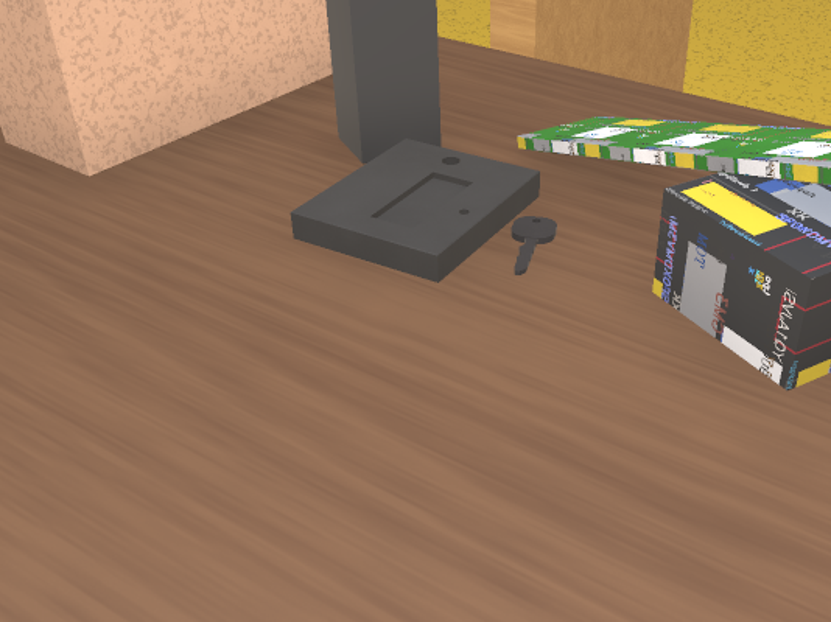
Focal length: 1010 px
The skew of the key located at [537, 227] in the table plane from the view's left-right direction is 74 deg.
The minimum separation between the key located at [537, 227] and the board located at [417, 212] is 0.004 m.
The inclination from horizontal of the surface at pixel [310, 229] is 90 deg.
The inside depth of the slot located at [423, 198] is 0.003 m.
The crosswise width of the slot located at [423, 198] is 0.023 m.
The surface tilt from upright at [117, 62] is 0 deg.
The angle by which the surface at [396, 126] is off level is 90 deg.
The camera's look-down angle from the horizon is 33 deg.
